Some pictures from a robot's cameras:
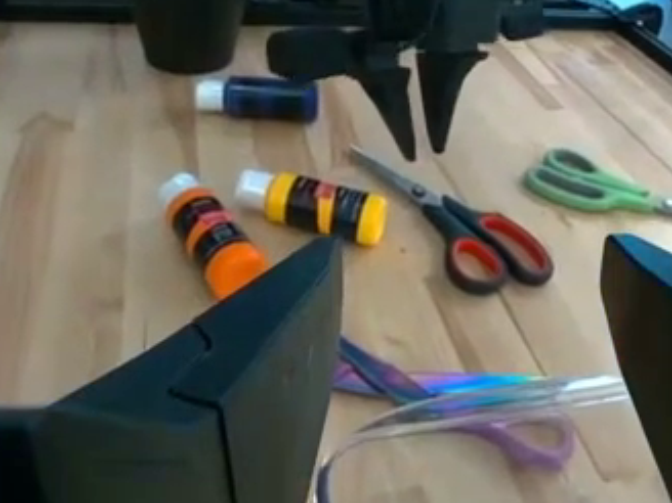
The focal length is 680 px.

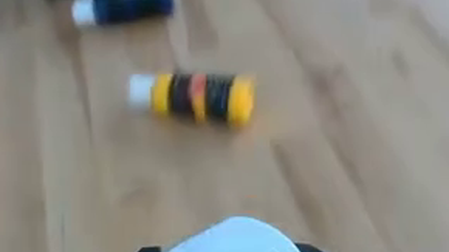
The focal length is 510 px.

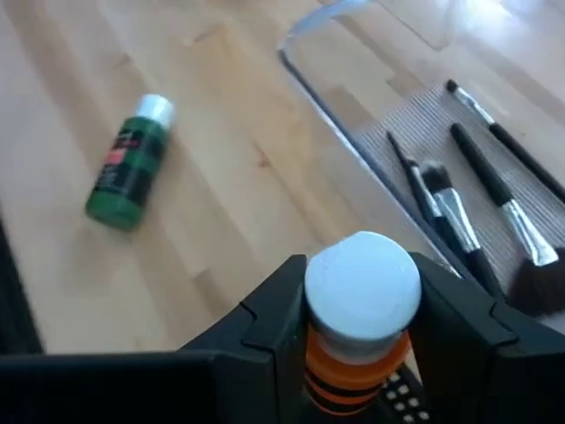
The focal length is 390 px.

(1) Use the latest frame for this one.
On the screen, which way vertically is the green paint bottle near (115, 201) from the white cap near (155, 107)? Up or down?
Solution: Down.
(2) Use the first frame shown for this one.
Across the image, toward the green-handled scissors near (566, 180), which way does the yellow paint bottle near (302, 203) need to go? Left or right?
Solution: Right.
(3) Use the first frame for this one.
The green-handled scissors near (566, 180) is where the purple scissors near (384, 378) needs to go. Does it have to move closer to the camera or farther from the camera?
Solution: Farther.
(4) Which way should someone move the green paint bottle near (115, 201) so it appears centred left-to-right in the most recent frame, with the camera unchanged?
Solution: Right.
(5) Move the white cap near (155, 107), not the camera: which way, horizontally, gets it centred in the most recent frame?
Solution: Right.
